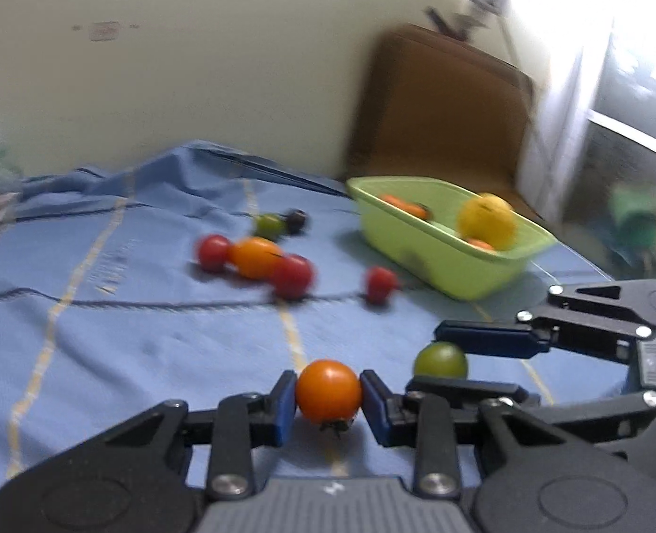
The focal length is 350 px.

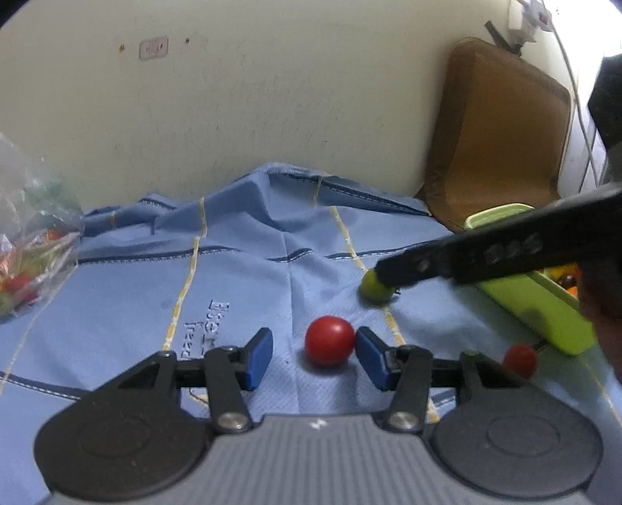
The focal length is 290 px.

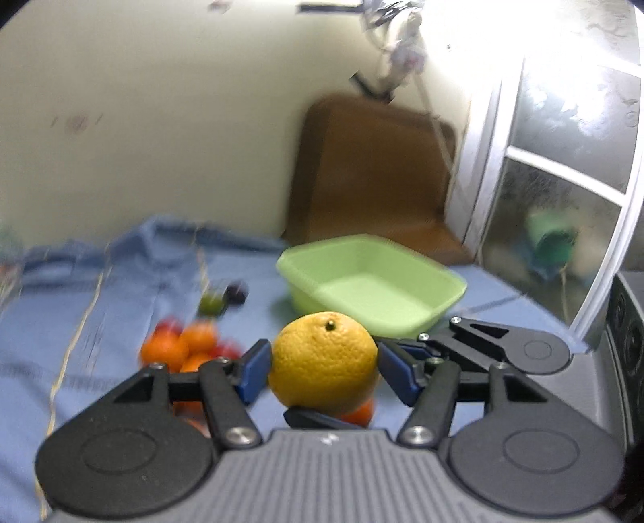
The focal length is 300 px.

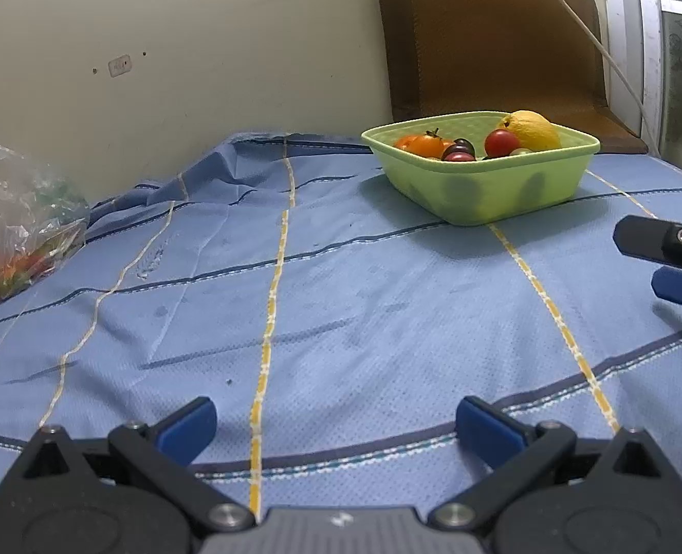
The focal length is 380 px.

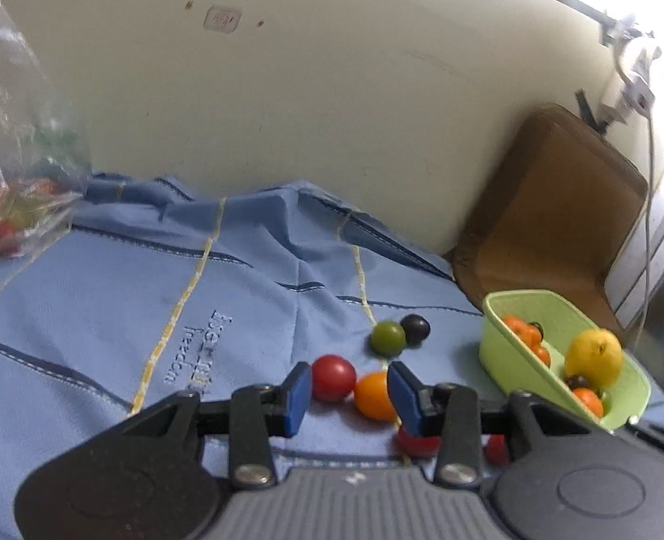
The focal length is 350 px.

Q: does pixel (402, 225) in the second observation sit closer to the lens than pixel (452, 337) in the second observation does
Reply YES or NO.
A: NO
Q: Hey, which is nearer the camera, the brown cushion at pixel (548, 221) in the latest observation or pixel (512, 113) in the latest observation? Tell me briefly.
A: It looks like pixel (512, 113) in the latest observation is nearer.
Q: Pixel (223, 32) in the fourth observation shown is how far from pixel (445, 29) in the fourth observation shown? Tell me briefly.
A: About 27.8 cm.
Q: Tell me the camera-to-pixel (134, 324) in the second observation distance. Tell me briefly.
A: Its depth is about 17.5 cm.
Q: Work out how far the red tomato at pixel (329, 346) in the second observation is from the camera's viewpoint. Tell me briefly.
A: The depth is 15.2 cm.
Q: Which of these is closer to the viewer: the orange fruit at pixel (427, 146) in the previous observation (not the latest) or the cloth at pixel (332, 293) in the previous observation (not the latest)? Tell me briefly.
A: The cloth is closest.
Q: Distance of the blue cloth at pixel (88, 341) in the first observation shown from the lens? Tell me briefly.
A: Depth: 16.3 cm.
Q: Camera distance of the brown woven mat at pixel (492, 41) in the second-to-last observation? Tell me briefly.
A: It's roughly 41.4 cm from the lens.
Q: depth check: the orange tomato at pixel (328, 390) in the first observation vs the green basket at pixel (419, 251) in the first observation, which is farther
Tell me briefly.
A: The green basket, it's more distant.
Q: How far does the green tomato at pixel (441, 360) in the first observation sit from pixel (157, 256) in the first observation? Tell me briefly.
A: I'd say 21.9 cm.
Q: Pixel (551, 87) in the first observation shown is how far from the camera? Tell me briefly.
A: It's about 52.6 cm away.
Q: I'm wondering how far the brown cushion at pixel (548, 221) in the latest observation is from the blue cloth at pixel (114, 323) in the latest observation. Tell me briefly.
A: Close to 50.1 cm.
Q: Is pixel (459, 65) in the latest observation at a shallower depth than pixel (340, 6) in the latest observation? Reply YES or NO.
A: NO
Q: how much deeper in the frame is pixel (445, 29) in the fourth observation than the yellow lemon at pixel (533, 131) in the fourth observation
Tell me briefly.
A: About 13.4 cm.
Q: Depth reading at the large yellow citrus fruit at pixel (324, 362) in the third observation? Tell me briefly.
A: Its depth is about 12.4 cm.
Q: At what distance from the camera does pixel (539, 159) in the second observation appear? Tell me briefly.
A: Its depth is about 38.6 cm.
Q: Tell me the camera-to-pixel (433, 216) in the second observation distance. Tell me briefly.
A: Roughly 36.1 cm.
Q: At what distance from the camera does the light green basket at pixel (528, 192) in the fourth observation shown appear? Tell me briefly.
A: The depth is 24.6 cm.
